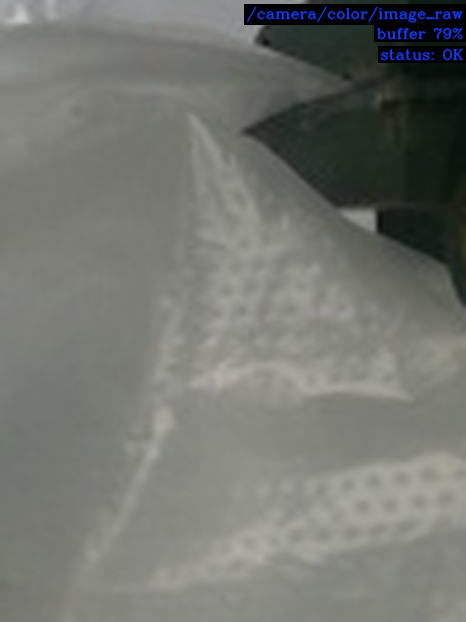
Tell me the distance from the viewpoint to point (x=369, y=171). about 88 mm
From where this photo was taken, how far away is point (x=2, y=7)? about 228 mm
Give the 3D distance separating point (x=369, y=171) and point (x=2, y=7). about 164 mm
